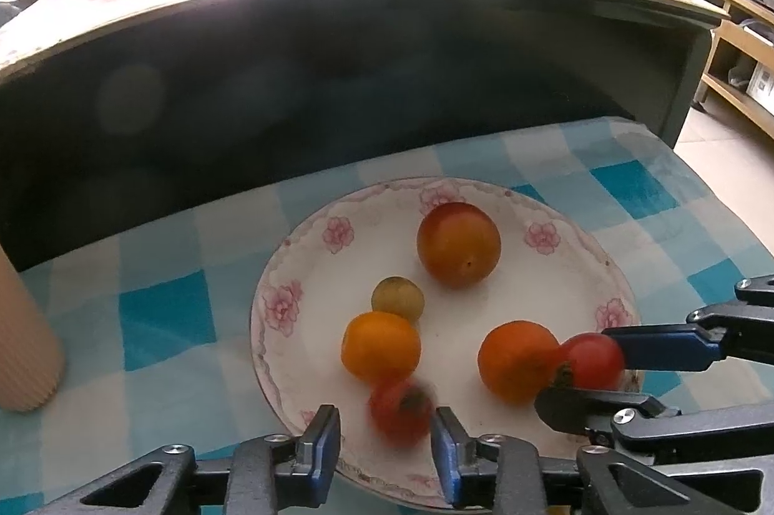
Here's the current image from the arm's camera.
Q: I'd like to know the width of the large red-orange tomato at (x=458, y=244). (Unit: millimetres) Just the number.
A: 43
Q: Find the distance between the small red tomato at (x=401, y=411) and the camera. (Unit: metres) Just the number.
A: 0.174
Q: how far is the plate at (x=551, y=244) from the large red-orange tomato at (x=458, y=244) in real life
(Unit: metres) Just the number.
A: 0.061
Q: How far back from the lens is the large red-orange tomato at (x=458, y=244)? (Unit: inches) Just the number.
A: 8.7
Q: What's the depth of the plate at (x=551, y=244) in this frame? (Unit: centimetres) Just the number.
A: 24.4
